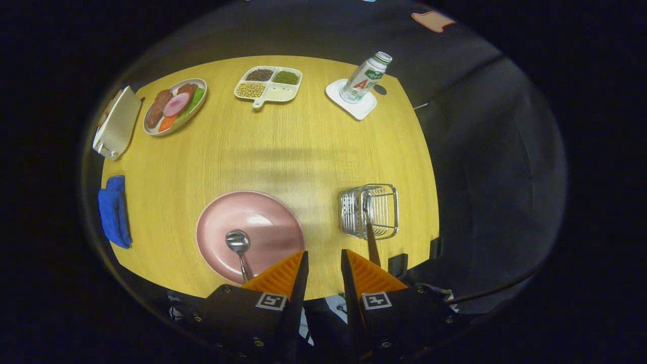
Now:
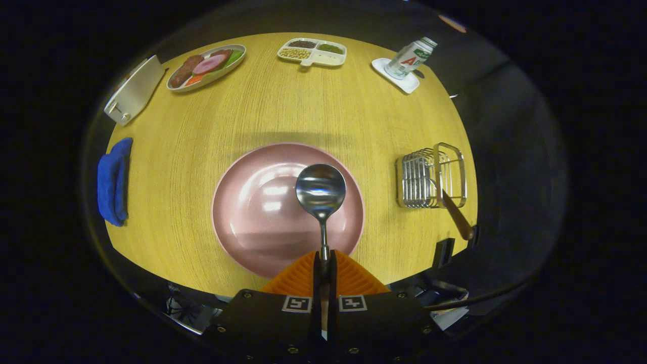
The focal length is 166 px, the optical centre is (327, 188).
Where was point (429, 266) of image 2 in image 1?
hidden
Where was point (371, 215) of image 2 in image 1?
[316, 241]
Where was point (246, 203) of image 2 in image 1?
[220, 236]
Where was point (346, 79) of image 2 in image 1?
[297, 115]
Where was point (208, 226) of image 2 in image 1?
[196, 251]
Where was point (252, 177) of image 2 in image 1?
[221, 217]
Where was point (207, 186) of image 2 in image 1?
[191, 223]
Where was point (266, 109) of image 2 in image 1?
[225, 157]
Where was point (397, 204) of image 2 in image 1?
[340, 231]
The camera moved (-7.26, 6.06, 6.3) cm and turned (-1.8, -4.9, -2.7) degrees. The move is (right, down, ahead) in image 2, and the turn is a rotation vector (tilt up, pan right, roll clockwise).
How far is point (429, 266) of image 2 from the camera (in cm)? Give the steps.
Same point in image 1: hidden, so can't triangulate
Depth ≈ 29.1 cm
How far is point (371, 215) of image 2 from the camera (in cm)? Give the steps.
Same point in image 1: (316, 241)
Lens distortion: too large to triangulate
Depth ≈ 25.9 cm
